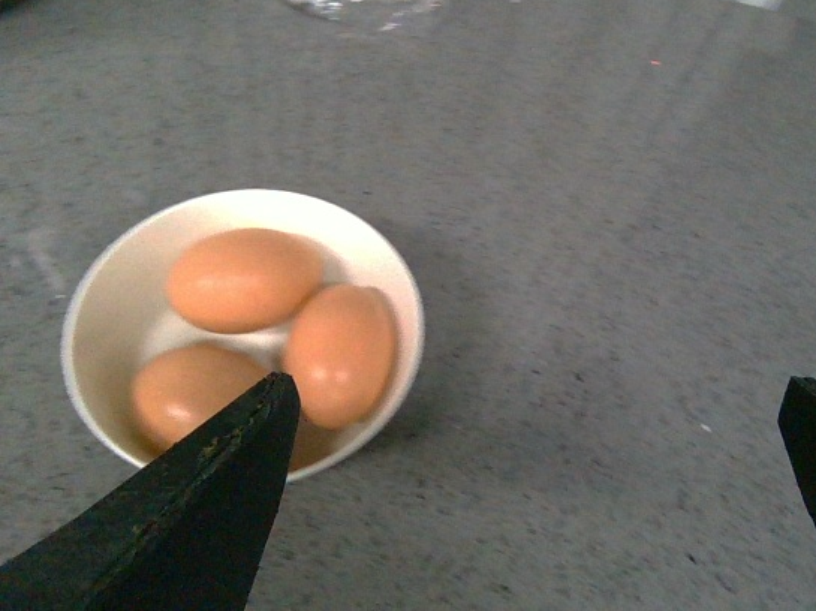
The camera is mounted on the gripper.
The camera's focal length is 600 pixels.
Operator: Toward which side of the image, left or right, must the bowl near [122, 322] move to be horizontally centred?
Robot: Right.
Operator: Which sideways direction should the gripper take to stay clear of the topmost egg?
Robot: Right.
